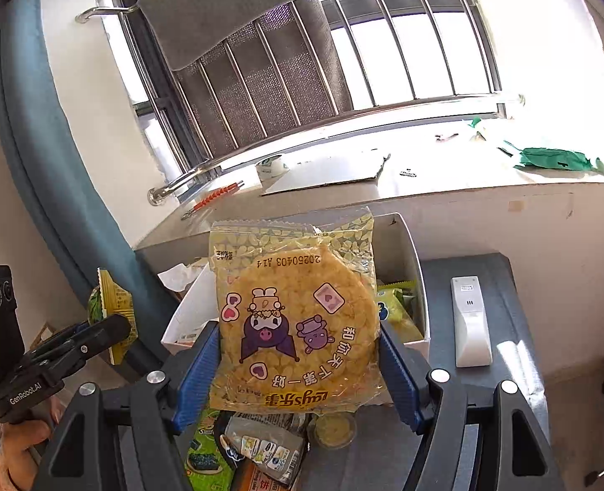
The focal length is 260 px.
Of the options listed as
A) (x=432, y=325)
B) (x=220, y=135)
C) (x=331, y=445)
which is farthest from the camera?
(x=220, y=135)

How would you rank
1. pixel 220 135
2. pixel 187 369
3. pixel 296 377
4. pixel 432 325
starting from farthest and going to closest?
1. pixel 220 135
2. pixel 432 325
3. pixel 296 377
4. pixel 187 369

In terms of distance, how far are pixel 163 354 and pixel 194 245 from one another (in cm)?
42.2

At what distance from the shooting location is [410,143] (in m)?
0.585

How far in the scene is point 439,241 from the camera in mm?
379

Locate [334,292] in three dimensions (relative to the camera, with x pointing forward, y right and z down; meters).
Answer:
(0.111, 0.014, 0.020)

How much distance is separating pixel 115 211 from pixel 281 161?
0.530m

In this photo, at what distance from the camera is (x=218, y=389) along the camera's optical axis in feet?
0.326

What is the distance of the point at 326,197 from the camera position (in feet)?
1.480

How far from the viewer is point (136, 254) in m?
0.633

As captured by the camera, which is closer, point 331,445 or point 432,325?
point 331,445

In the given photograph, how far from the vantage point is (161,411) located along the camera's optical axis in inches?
2.24

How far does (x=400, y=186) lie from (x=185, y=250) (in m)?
0.487

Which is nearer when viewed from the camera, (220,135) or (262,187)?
(262,187)

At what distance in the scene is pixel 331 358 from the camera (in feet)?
0.326

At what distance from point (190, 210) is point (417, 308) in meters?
0.708

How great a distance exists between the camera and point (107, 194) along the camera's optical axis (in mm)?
603

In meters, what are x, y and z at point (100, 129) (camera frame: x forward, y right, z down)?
(0.565, -0.632, -0.380)

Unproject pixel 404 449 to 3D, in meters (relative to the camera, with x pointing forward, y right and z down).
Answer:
(0.181, 0.104, 0.201)

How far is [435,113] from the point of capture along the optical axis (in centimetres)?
71.1

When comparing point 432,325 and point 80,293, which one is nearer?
point 432,325

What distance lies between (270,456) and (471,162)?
1.765 feet

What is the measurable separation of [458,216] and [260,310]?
0.362 metres
